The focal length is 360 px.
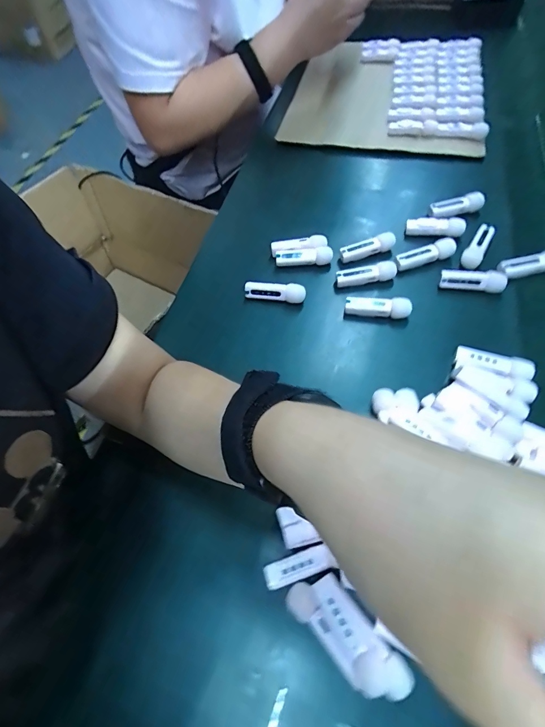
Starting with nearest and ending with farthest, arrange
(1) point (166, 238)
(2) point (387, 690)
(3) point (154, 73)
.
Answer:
(2) point (387, 690) → (3) point (154, 73) → (1) point (166, 238)

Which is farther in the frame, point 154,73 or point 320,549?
point 154,73

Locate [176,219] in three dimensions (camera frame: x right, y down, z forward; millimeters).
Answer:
(-182, -274, 681)

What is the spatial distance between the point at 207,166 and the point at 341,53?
13.34 inches

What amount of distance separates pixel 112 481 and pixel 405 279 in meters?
0.351

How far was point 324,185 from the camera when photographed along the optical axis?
1.683ft

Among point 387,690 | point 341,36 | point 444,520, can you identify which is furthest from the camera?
point 341,36

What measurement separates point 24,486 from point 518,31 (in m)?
1.130

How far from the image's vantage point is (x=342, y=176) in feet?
1.665

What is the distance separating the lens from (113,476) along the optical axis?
0.912 ft

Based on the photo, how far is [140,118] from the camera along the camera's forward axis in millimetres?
519

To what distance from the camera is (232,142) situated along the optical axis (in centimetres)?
60.6

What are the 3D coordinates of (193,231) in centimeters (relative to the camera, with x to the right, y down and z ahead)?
(-15.1, -25.2, 68.1)

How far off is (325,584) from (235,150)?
640mm

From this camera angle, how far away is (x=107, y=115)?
2.038 meters

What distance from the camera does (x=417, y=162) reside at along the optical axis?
0.503 m

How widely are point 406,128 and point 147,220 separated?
1.566 feet

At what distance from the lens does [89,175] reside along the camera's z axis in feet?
2.191

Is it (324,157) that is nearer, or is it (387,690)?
(387,690)

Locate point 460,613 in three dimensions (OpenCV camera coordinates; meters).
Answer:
(0.041, 0.055, 0.079)

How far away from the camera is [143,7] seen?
0.417m

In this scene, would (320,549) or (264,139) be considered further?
(264,139)

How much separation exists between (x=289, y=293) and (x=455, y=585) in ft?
1.053
